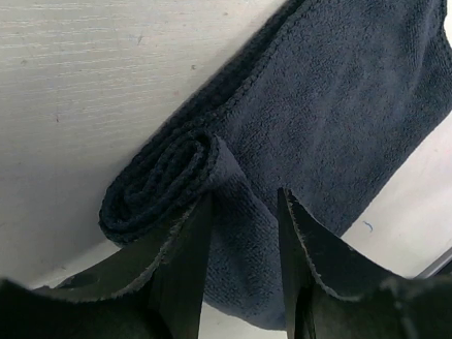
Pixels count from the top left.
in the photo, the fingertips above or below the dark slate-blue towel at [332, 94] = below
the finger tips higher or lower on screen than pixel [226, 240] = higher
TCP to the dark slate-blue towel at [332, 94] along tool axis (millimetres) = 50
